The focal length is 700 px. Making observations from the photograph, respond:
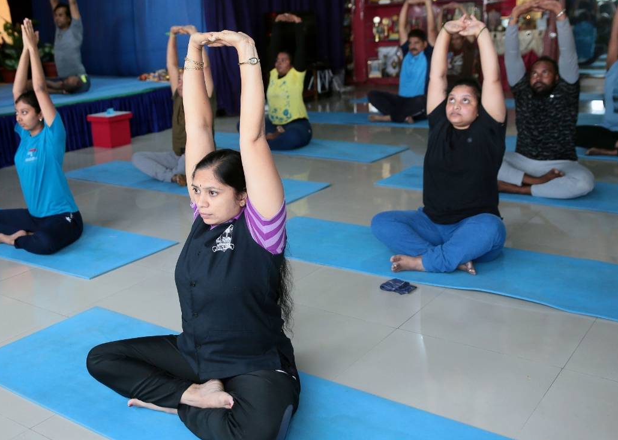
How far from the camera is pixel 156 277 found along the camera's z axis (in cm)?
322

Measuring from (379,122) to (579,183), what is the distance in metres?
3.08

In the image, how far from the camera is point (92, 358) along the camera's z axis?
2.10 metres

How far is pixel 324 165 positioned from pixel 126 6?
411 centimetres

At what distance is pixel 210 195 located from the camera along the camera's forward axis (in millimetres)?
1849

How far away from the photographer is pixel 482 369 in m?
2.29

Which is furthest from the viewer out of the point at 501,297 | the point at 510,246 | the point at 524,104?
the point at 524,104

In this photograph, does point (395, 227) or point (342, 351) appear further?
point (395, 227)

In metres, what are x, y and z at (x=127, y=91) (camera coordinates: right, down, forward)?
(-1.81, -1.28, 6.91)

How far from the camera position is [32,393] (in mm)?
2242

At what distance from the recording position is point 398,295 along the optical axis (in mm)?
2899

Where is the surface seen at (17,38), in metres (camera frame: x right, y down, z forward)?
(-3.40, -2.11, 8.07)

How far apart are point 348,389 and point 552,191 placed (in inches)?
95.3

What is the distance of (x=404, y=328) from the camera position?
103 inches

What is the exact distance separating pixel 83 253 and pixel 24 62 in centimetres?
103

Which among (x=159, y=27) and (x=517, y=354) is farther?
(x=159, y=27)

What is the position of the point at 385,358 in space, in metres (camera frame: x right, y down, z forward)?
(0.26, 0.47, 2.39)

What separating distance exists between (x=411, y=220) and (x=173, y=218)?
1567 mm

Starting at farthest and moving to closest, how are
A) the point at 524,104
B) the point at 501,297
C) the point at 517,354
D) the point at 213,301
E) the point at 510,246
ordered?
the point at 524,104 > the point at 510,246 > the point at 501,297 > the point at 517,354 > the point at 213,301

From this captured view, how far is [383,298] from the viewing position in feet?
9.42

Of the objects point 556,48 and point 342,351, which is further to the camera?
point 556,48

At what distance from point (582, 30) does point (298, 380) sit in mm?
8258

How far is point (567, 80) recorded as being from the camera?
4.08 m
